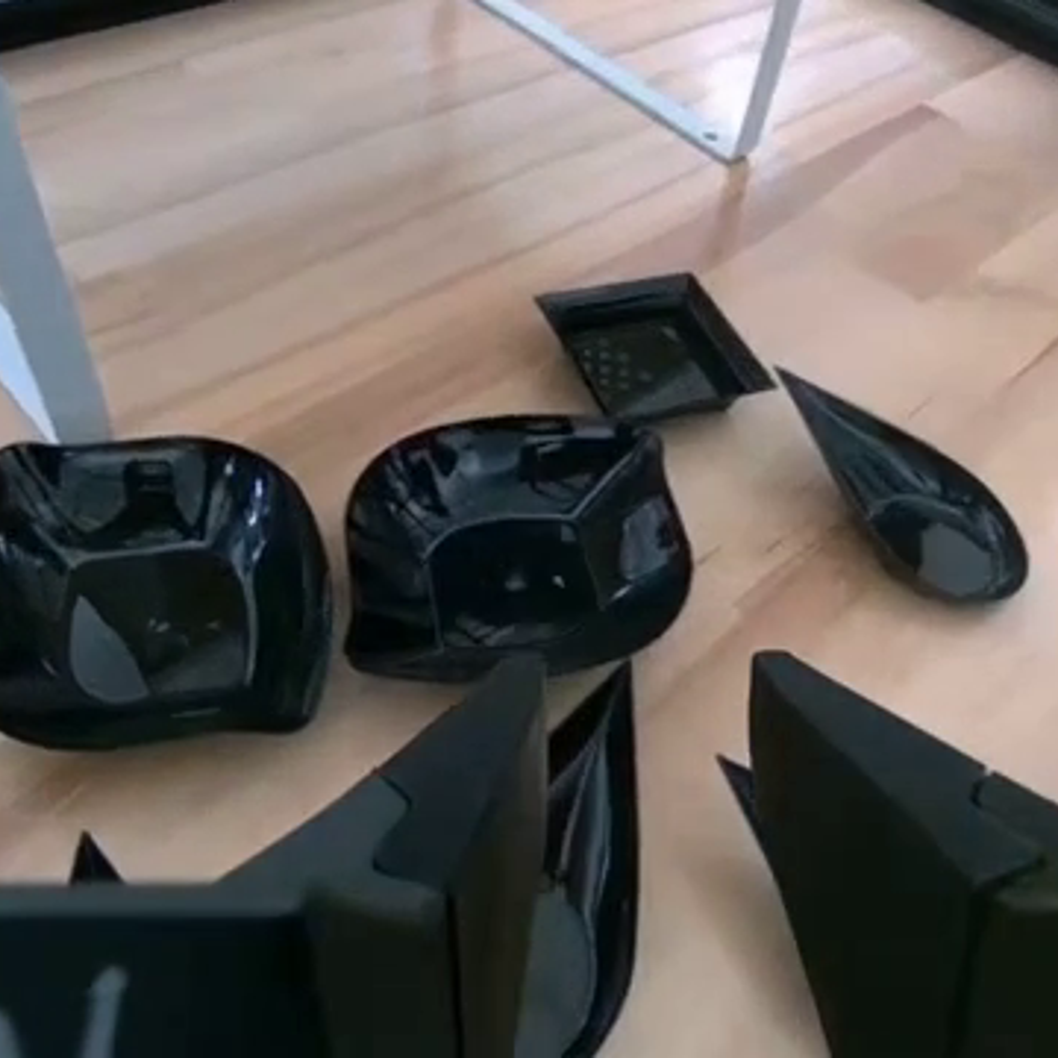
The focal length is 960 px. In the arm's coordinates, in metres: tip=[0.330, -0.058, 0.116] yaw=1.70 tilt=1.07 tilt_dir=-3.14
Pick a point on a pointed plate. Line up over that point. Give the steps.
Pointed plate: at (586, 839)
Spot straight below the gripper: (492, 1000)
Error right in the image ≈ 0.017 m
Error up in the image ≈ 0.030 m
Image right, in the arm's axes = (cos(yaw), sin(yaw)) = (cos(1.70), sin(1.70)) = (-0.129, 0.992)
Image up, in the arm's axes = (-sin(yaw), cos(yaw)) = (-0.992, -0.129)
Move = error right × image right + error up × image up = 0.017 × (-0.129, 0.992) + 0.030 × (-0.992, -0.129) = (-0.032, 0.013) m
Goal = tip + move = (0.330, -0.058) + (-0.032, 0.013) = (0.298, -0.045) m
Length of the move = √((-0.032)² + 0.013²) = 0.035 m
Lined up already (within 0.02 m)? 0.035 ≥ 0.02, so no
